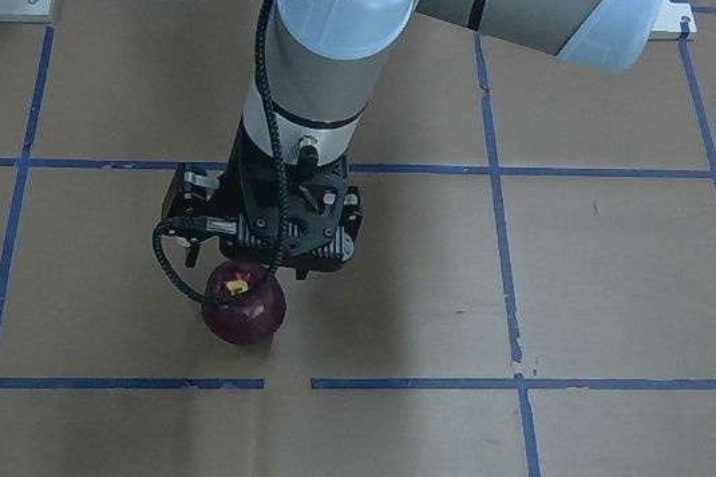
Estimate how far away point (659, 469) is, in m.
0.831
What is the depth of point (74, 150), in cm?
97.5
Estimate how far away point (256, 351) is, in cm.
86.5
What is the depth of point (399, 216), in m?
0.949
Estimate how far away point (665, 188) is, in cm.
98.4
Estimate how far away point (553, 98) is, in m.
1.038
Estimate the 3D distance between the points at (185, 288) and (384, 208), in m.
0.220
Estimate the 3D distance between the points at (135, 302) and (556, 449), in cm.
41.2
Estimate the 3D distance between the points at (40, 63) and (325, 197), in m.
0.534
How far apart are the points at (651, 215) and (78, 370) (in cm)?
59.1
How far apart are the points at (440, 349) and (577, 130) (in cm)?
30.8
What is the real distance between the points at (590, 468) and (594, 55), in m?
0.401
